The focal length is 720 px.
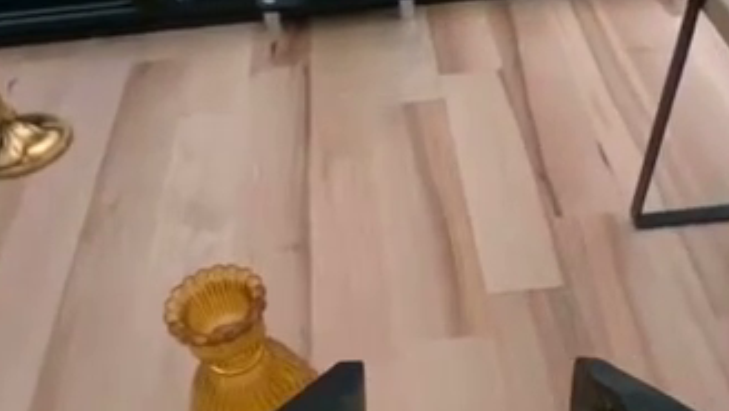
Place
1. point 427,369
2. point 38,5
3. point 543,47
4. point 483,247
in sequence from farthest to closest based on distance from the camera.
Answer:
point 38,5
point 543,47
point 483,247
point 427,369

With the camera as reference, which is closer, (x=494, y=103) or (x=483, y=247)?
(x=483, y=247)

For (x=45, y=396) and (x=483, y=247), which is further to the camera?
(x=483, y=247)

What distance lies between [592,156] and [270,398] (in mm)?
262

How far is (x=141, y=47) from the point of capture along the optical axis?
59.3cm

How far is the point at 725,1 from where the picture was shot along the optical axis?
28.8 cm

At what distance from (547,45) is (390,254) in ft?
0.777

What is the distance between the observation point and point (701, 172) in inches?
16.82

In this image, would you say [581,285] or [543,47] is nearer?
[581,285]

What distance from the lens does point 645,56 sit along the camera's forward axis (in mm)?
522

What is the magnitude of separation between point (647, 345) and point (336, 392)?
0.971 ft

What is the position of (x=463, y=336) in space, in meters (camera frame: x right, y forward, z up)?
(0.050, 0.357, -0.066)

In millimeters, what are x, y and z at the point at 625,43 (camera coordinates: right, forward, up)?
(195, 536, 120)

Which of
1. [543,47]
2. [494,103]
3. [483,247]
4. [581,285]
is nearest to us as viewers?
[581,285]

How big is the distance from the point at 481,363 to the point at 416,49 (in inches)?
11.23

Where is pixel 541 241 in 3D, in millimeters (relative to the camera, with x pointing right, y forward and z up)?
(100, 399, -20)

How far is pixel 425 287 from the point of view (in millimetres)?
383

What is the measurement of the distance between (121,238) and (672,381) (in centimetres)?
31.5

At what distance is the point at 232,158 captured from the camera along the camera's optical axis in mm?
481

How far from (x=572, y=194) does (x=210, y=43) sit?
319mm

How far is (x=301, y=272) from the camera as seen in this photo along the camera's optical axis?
1.314 ft

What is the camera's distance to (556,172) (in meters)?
0.440

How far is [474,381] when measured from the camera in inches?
13.31
